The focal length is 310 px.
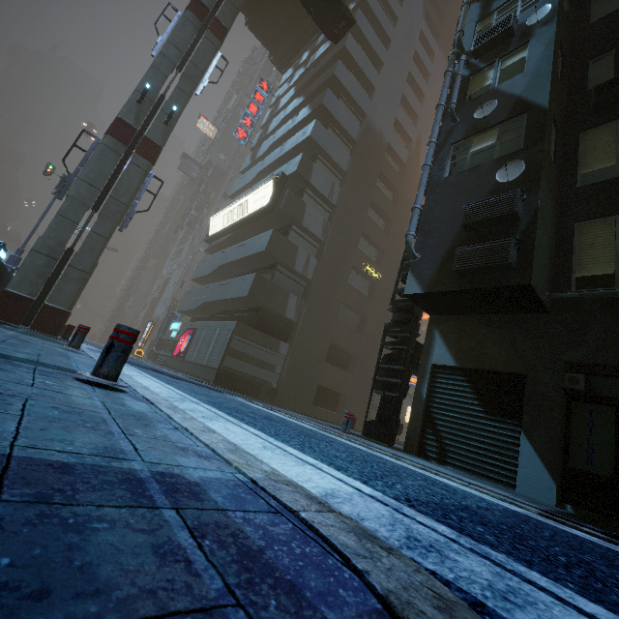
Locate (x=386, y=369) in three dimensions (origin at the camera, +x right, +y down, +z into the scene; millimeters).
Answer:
(2444, 1921, 9836)

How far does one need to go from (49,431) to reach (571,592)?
7.50ft

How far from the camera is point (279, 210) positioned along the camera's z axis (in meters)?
19.3

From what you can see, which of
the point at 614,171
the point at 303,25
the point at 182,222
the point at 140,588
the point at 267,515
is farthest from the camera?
the point at 182,222

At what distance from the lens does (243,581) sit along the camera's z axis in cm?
69

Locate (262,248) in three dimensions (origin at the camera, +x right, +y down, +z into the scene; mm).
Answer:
(-2802, -3668, 18484)

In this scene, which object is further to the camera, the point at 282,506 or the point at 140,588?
the point at 282,506

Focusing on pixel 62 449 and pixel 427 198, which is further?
pixel 427 198

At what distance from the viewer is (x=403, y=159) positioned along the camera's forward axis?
27938mm

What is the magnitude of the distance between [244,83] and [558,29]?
247ft

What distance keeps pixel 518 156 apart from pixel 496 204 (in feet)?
5.80

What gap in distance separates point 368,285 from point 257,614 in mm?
25000

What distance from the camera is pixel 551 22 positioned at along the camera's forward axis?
8.89 meters

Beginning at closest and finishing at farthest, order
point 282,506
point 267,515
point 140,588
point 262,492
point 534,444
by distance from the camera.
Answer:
point 140,588, point 267,515, point 282,506, point 262,492, point 534,444

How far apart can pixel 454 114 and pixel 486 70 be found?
2145 mm

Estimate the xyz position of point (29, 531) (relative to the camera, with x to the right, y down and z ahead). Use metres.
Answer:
(-0.57, 0.45, 0.63)

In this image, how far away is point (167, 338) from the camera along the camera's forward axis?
24594 millimetres

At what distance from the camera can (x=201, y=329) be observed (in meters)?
20.0

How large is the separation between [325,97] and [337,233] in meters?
9.59

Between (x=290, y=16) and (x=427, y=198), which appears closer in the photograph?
(x=427, y=198)

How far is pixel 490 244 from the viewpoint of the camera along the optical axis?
6.98 m

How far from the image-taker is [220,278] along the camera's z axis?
79.6ft

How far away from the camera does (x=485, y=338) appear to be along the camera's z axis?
8.05 meters
